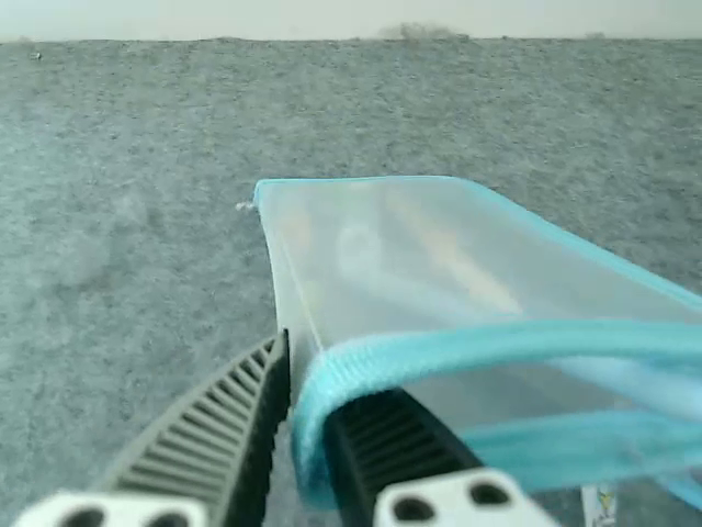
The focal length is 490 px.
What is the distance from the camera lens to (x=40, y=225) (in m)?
0.294

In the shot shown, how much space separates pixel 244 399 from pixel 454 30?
0.400m

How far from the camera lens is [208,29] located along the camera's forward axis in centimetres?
40.9

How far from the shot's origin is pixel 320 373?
9.8cm

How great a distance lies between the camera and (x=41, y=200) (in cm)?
30.7

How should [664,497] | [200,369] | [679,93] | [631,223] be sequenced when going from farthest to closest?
[679,93], [631,223], [200,369], [664,497]

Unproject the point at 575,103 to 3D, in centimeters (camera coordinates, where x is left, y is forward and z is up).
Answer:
(-16.3, 36.0, 11.7)

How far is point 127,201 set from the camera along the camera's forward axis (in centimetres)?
30.7

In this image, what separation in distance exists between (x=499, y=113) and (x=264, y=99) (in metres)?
0.173

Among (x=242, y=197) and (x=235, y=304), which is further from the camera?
(x=242, y=197)

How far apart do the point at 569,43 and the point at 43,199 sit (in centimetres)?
41.2

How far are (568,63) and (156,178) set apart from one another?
325mm

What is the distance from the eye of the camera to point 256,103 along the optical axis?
1.217ft

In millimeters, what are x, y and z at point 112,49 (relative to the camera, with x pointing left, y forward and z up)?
(201, 422, 183)

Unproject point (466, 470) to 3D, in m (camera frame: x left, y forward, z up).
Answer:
(-0.019, 0.079, -0.033)

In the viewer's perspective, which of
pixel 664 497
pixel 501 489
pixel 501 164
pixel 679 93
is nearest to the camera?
pixel 501 489

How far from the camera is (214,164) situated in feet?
1.073

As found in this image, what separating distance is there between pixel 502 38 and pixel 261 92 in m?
0.209

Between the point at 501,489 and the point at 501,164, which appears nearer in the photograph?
the point at 501,489

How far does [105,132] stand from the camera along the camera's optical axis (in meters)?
0.351

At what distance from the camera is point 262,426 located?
9.5cm

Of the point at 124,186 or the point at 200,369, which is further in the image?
the point at 124,186

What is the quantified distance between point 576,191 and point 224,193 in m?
0.217
